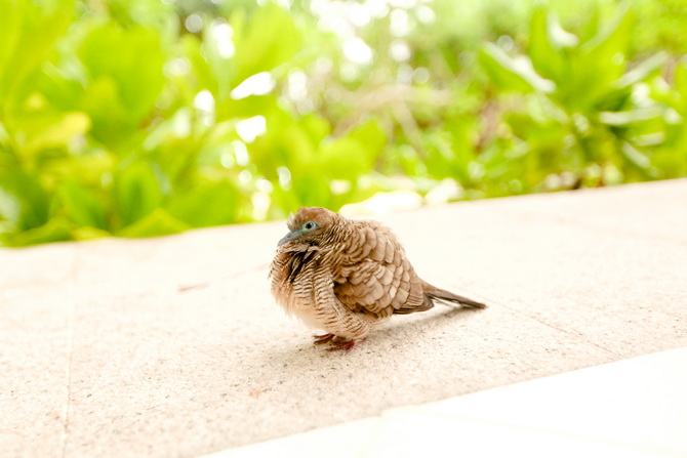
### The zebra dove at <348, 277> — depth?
Approximately 603 mm

